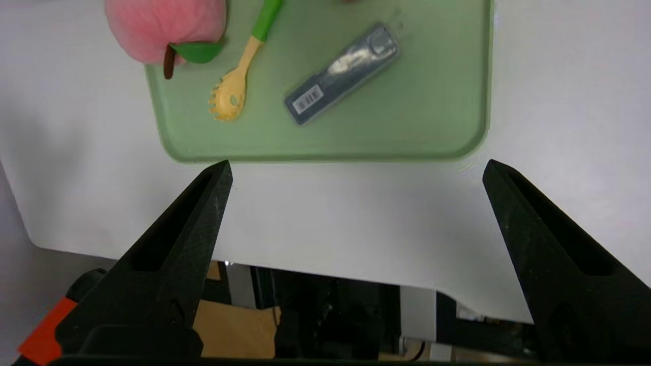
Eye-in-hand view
Not the pixel distance, the real one: how far is the surface at <227, 338> from the surface at <502, 346>?
Options: 517 mm | 274 mm | 973 mm
Answer: 517 mm
Is it the surface at <227, 338> or the surface at <340, 252> that's farther from the camera?
Options: the surface at <227, 338> | the surface at <340, 252>
Answer: the surface at <227, 338>
Check: the surface at <466, 310> nearer than 770 mm to camera?
Options: No | Yes
Answer: Yes
I want to know how far the surface at <119, 130> is from the camera.
Options: 1389 mm | 668 mm | 463 mm | 963 mm
Answer: 463 mm
What's the range from the camera to the surface at <129, 154>?
Options: 2175 mm | 468 mm | 1304 mm | 782 mm
Answer: 468 mm
